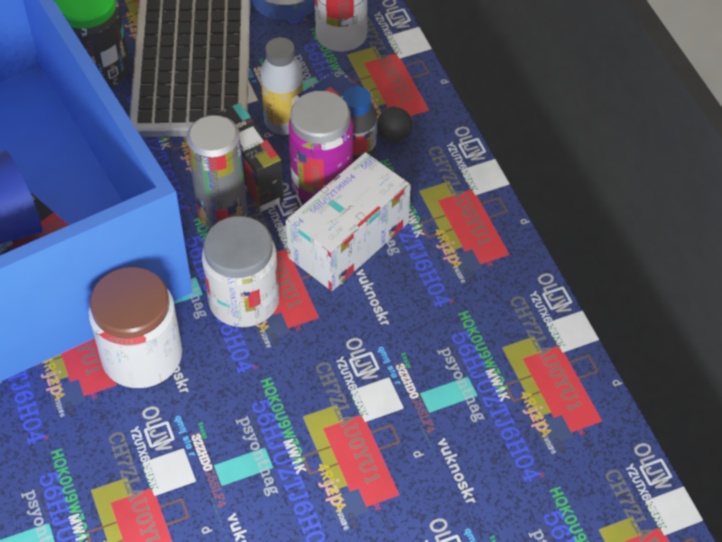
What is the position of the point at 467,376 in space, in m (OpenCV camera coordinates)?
(0.106, 0.104, 1.485)

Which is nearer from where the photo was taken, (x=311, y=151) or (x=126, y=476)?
(x=126, y=476)

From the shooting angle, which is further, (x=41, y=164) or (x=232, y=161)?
(x=41, y=164)

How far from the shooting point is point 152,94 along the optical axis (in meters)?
1.672

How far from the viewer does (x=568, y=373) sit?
4.876 ft

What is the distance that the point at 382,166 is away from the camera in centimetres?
154.9

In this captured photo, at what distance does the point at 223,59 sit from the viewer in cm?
170.7

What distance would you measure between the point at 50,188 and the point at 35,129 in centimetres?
8.6

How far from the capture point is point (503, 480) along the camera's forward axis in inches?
55.89

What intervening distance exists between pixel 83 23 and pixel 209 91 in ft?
0.523

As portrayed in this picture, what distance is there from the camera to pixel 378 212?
151.7 cm

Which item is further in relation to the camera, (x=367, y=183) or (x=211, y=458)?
(x=367, y=183)

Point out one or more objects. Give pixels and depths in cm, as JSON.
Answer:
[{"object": "box", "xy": [257, 160], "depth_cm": 154.8}, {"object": "jar", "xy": [134, 327], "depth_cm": 139.3}]

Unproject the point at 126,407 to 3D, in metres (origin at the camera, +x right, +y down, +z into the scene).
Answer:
(-0.229, 0.134, 1.464)

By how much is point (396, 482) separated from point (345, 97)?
0.420m

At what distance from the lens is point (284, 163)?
163.8 cm

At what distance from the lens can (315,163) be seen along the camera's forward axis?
1.540 metres

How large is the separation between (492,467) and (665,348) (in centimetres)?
35.3
